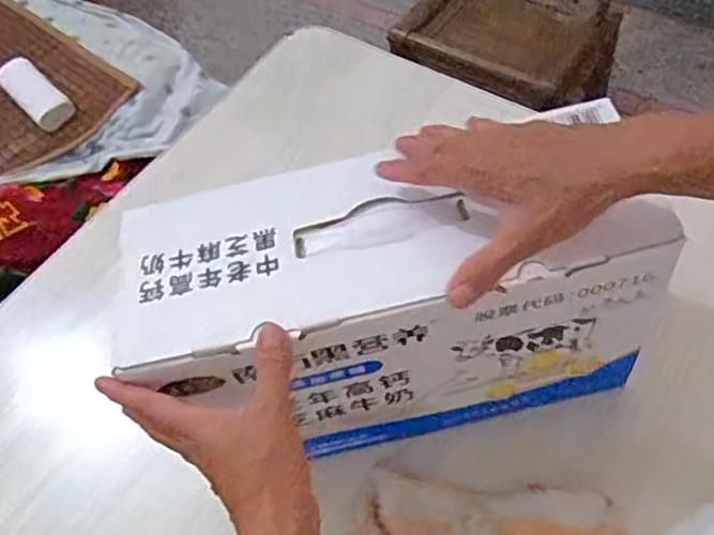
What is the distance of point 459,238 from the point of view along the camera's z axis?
16.47 inches

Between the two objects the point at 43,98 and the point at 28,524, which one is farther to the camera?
the point at 43,98

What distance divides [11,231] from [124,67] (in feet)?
1.432

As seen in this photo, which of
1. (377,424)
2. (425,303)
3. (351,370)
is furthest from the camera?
(377,424)

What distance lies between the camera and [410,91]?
815 mm

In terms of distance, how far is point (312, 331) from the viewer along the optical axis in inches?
15.73

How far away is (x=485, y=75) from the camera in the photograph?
1.359 meters

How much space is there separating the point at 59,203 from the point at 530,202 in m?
0.918

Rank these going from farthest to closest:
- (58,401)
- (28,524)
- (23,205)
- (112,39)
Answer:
(112,39) → (23,205) → (58,401) → (28,524)

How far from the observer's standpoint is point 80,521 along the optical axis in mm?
604

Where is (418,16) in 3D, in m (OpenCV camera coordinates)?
(0.127, -0.519, 1.386)

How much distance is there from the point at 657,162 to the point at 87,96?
3.781 ft

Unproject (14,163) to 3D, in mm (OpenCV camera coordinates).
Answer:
(-606, -185, 1224)

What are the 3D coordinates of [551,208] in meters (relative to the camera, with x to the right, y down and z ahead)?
(0.102, -0.031, 0.346)

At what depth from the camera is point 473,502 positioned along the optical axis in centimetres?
51.2

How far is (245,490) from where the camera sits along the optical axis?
13.63 inches

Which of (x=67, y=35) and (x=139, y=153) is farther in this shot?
(x=67, y=35)

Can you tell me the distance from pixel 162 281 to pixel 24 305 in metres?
0.402

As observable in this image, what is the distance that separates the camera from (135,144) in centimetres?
115.6

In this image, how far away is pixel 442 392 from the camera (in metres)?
0.501

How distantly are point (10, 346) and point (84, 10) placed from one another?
37.54 inches

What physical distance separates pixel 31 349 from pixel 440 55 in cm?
97.2
